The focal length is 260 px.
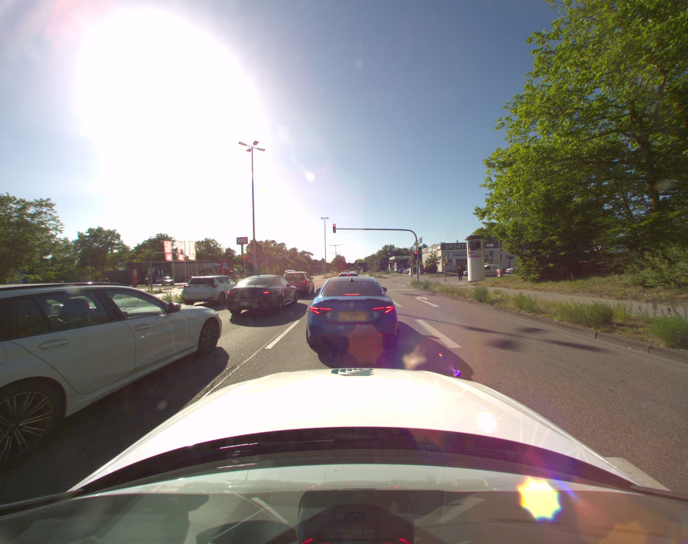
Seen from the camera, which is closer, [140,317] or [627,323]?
[140,317]

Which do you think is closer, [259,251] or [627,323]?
[627,323]

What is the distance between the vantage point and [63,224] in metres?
22.8

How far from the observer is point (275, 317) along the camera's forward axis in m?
8.75

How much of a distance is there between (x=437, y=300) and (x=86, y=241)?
99.7 m

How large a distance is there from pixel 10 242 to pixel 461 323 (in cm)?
3081

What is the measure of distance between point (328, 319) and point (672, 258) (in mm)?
12657

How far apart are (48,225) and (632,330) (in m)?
36.6

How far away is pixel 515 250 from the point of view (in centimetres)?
1572

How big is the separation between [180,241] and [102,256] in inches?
1727

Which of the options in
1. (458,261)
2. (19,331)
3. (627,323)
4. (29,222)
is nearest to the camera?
(19,331)

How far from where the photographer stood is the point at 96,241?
74.8 m

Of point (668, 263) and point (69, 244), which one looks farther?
point (69, 244)

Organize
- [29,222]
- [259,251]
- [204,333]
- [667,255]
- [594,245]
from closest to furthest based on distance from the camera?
[204,333] → [667,255] → [594,245] → [29,222] → [259,251]

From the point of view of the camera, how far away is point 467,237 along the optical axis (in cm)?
2281

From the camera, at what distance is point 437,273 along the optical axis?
4825 cm

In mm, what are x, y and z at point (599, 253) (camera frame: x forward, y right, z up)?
(13376, 13024, 854)

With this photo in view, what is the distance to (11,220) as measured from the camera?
19284 mm

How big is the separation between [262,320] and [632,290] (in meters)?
13.4

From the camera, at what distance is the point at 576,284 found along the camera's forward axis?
39.3ft

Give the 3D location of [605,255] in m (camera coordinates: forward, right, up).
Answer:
(13.17, 13.15, 0.73)

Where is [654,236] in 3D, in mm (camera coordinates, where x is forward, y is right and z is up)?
(9711, 11530, 1271)

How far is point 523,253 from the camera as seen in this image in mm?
15310
